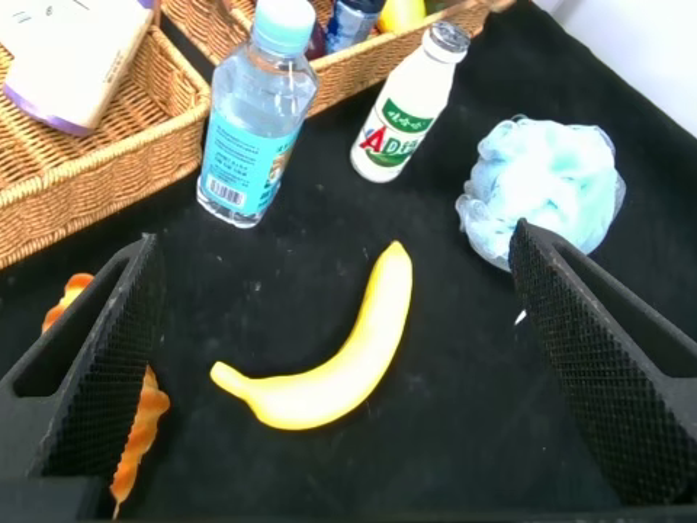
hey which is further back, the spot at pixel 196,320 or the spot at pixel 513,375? The spot at pixel 513,375
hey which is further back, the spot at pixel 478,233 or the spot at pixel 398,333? The spot at pixel 478,233
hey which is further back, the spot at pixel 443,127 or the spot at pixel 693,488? The spot at pixel 443,127
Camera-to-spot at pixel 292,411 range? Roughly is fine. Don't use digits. Twenty-nine centimetres
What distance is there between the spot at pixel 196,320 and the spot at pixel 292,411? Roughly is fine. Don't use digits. Nine centimetres
